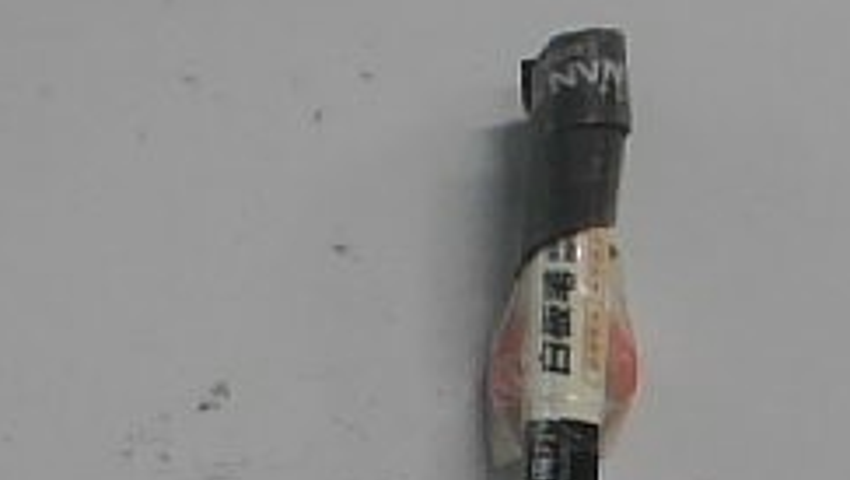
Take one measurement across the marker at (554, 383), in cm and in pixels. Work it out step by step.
Physical size ~ 2.8 cm
Opposite edges: (491, 383), (634, 383)
Apparent size = 634 - 491 = 143 px
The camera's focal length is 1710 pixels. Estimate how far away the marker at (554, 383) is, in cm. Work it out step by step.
Depth = focal length * physical size / apparent size = 1710 * 2.8 / 143 = 33.5 cm
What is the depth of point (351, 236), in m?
0.359
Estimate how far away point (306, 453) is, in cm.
34.7
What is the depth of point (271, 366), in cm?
35.2
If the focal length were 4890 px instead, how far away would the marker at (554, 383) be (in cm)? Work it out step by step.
Depth = focal length * physical size / apparent size = 4890 * 2.8 / 143 = 95.7 cm
